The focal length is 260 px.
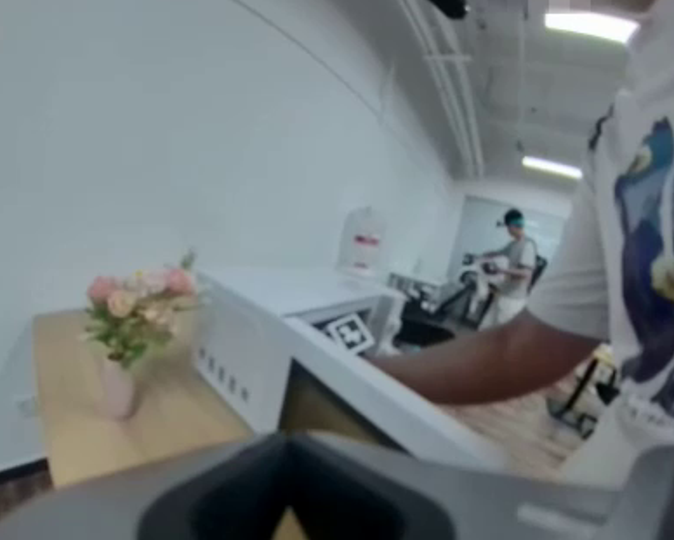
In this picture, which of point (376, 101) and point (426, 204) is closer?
point (376, 101)

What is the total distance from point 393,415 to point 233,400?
34.8 cm

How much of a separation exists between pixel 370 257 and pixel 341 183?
602mm

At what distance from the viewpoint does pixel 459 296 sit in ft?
8.755

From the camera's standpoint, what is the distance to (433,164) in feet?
12.206

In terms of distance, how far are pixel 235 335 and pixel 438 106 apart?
13.800ft

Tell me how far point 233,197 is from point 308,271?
27.72 inches

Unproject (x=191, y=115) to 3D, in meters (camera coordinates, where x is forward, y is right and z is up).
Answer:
(0.879, -0.543, 0.639)

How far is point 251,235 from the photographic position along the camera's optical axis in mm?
1307

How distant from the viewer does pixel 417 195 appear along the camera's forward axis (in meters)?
3.397

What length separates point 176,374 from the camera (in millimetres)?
502

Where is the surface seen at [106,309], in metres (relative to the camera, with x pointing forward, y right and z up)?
(0.271, -0.312, -0.048)

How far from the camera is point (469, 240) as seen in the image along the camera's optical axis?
5013 mm

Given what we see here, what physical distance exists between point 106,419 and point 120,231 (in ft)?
2.284

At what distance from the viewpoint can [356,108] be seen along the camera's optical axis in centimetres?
186.5

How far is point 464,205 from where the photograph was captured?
505.6cm

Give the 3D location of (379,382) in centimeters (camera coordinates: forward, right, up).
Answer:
(24.9, 4.5, -11.1)

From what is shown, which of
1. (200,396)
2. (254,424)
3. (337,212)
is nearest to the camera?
(254,424)

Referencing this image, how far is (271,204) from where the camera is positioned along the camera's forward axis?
1.383m

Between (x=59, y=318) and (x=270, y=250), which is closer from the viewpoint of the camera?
(x=59, y=318)

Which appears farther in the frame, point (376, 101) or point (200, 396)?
point (376, 101)

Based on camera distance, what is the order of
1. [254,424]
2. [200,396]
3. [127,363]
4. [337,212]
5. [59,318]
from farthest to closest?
[337,212], [59,318], [200,396], [254,424], [127,363]

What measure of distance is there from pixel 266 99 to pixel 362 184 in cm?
113.1
